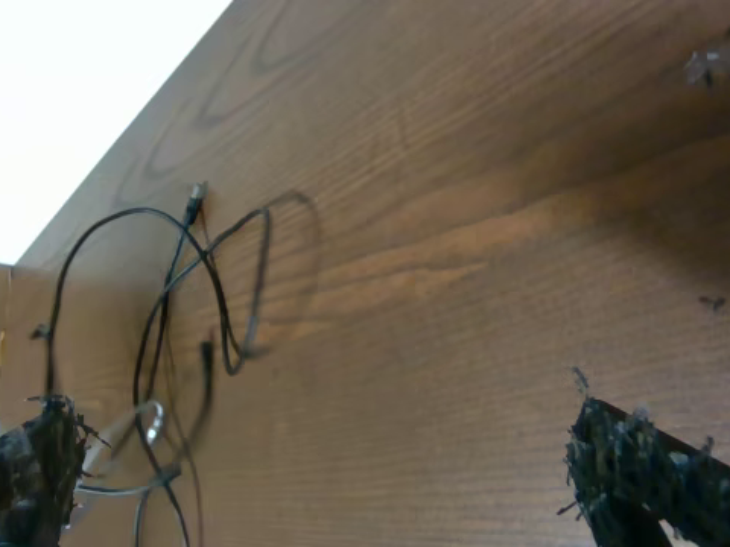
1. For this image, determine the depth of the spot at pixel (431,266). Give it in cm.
26.2 cm
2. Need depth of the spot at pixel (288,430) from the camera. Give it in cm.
31.1 cm
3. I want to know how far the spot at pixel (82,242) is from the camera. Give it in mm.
641 mm
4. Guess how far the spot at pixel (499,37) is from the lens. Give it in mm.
259 mm
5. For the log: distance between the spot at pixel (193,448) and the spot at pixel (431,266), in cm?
24.8 cm
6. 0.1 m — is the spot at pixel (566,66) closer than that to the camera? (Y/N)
N
